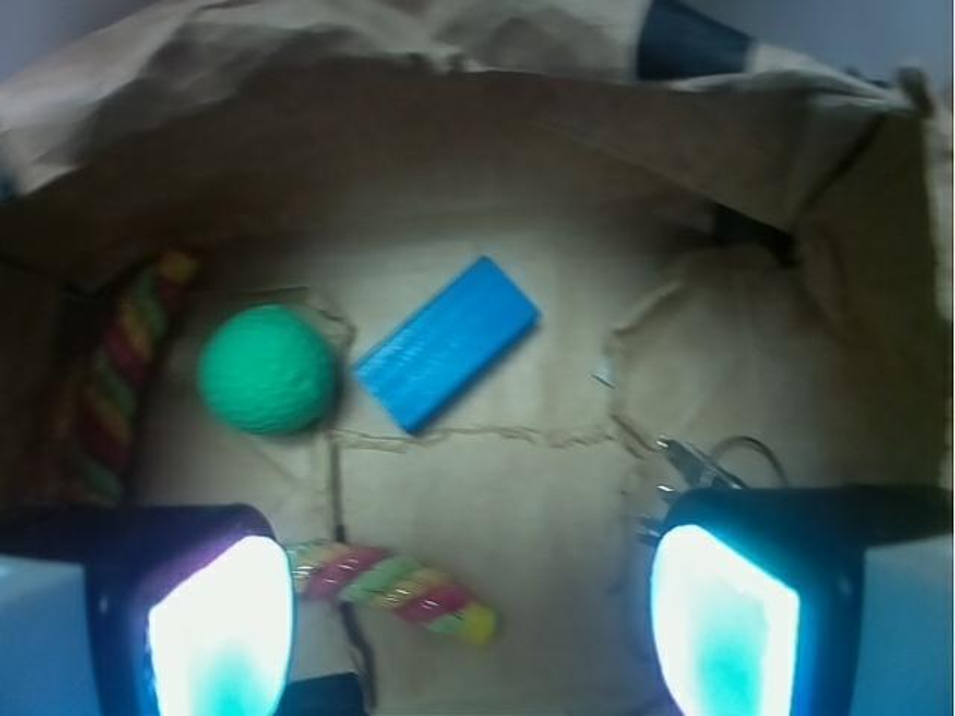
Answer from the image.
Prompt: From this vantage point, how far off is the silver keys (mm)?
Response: 174 millimeters

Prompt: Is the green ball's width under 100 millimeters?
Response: yep

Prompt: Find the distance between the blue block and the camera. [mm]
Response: 169 millimeters

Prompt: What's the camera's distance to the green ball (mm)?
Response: 143 millimeters

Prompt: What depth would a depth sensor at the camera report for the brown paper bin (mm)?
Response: 139 millimeters

